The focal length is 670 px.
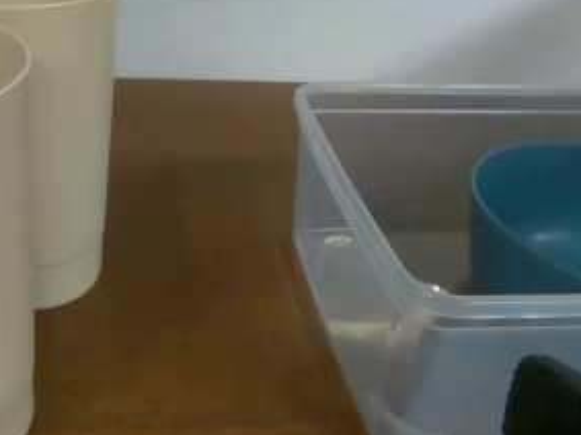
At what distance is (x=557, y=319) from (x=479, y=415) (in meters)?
0.062

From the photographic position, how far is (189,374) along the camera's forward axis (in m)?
0.323

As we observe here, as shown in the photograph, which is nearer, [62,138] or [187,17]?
[62,138]

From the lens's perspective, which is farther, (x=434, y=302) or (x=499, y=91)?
(x=499, y=91)

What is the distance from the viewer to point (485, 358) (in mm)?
262

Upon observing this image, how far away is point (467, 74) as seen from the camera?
0.679 metres

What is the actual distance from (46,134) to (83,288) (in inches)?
4.26

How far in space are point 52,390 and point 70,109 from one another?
129 millimetres

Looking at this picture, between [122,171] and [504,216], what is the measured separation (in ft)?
0.829

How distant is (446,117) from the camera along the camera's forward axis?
16.11 inches

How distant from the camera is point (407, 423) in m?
0.291

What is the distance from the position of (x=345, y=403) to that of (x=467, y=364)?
0.080 m

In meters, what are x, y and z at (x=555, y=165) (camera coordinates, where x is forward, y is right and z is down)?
(0.423, 0.156, -0.033)

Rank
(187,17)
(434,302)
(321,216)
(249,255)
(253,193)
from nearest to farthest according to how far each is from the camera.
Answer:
(434,302), (321,216), (249,255), (253,193), (187,17)

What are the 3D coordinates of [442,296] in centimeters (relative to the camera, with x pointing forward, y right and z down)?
(24.8, 5.2, 2.7)

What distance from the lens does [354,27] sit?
2.054 feet

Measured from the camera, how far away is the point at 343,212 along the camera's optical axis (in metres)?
0.283

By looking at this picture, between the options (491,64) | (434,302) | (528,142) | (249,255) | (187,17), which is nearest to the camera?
(434,302)

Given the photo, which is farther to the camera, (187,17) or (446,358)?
(187,17)

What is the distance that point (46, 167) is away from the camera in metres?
0.289

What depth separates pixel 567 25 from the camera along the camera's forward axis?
2.200 feet

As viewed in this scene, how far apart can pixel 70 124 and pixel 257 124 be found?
0.925 feet

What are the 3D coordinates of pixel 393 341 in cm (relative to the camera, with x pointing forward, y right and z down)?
(26.8, 3.8, 4.7)
